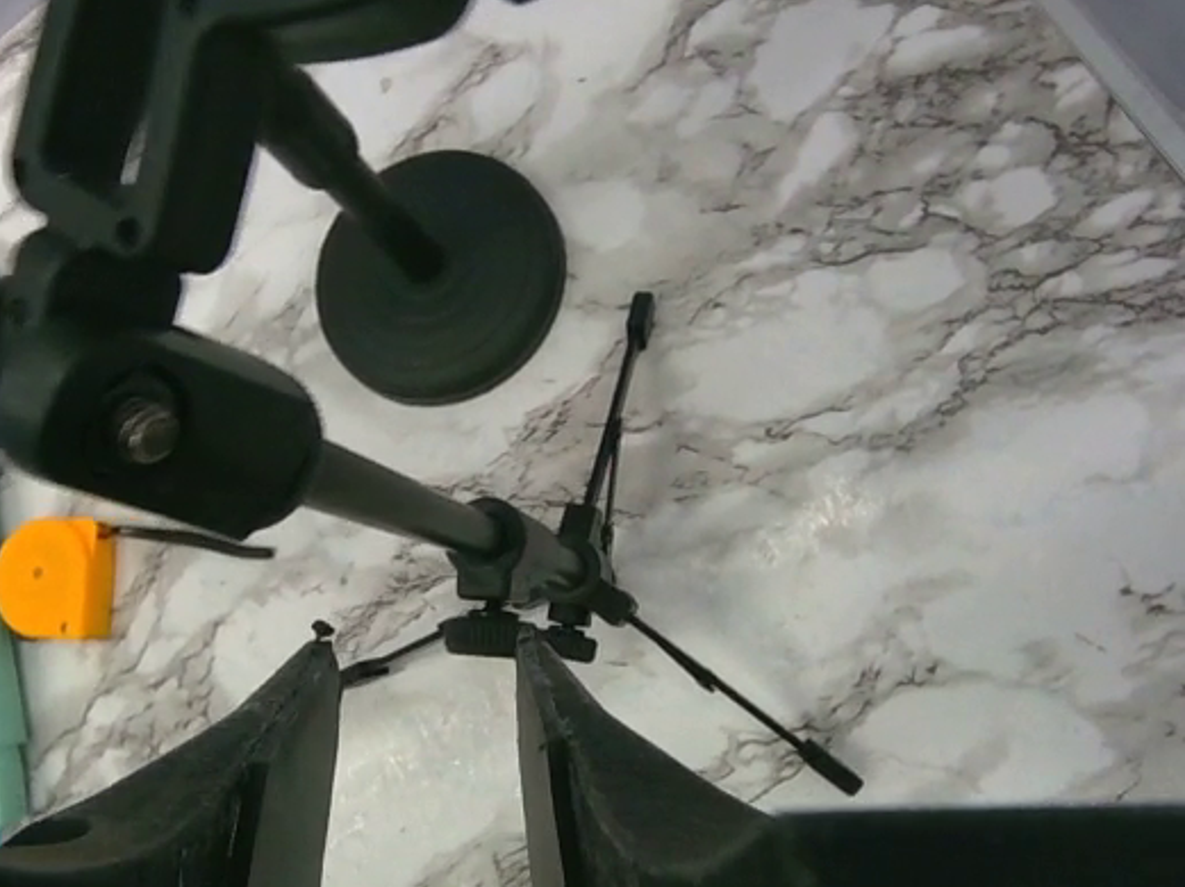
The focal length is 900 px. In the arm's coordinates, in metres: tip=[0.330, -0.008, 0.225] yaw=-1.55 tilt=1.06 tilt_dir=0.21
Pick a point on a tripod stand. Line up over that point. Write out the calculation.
Tripod stand: pixel (412, 512)
Spot straight below the gripper: (624, 675)
Error right in the picture ≈ -0.003 m
Error up in the picture ≈ 0.026 m
Picture right, in the arm's axes = (cos(yaw), sin(yaw)) = (cos(-1.55), sin(-1.55)) = (0.021, -1.000)
Picture up, in the arm's axes = (-sin(yaw), cos(yaw)) = (1.000, 0.021)
Move = error right × picture right + error up × picture up = -0.003 × (0.021, -1.000) + 0.026 × (1.000, 0.021) = (0.026, 0.004) m
Goal = tip + move = (0.330, -0.008) + (0.026, 0.004) = (0.356, -0.004) m
Length of the move = √(0.026² + 0.004²) = 0.026 m
Lined up before the move (within 0.02 m)? 0.026 ≥ 0.02, so no
